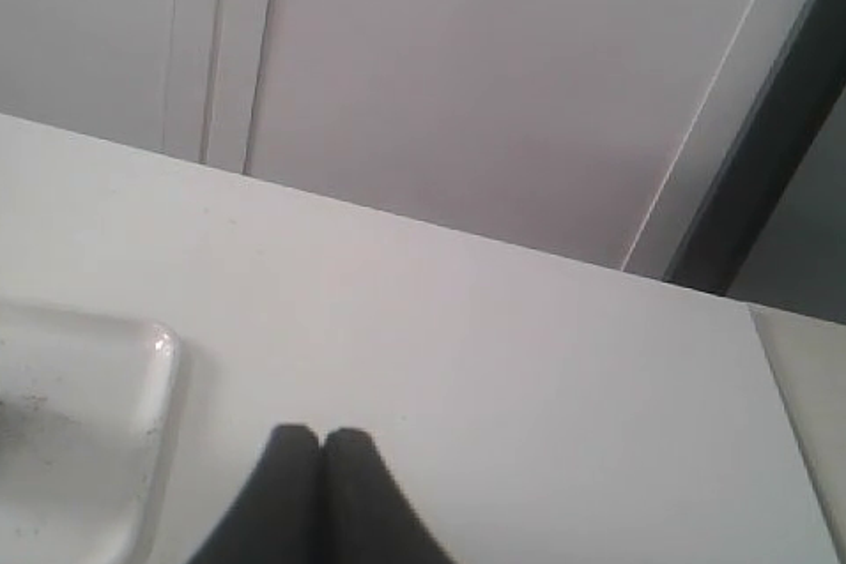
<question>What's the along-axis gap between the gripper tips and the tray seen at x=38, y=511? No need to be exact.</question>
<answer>Estimated 270 millimeters.</answer>
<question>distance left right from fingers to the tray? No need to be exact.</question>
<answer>139 millimeters left, approximately.</answer>
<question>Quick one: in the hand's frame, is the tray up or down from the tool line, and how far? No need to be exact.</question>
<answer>200 millimeters down in the tool frame.</answer>
